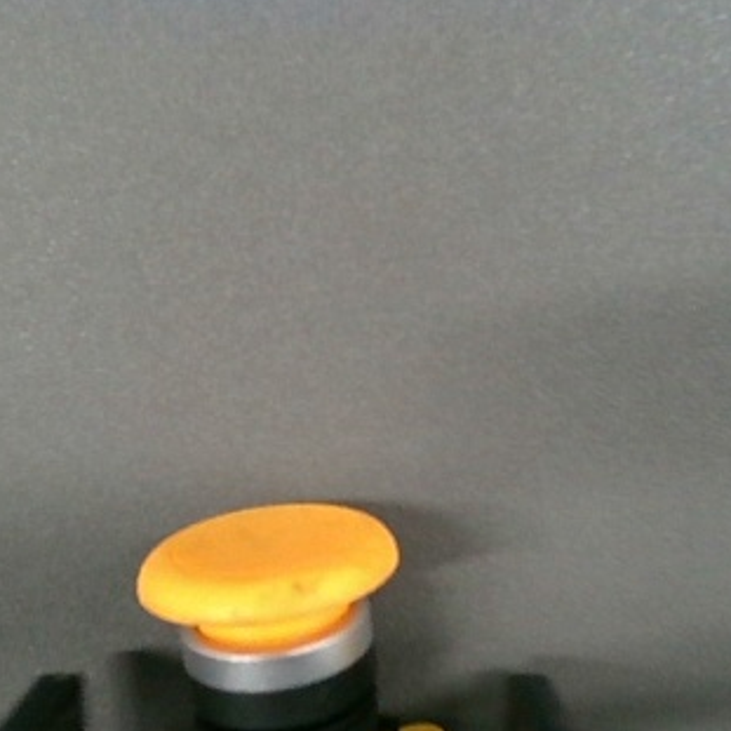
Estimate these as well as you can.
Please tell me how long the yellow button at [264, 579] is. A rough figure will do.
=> 4 cm
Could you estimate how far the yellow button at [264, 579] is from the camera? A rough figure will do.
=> 13 cm
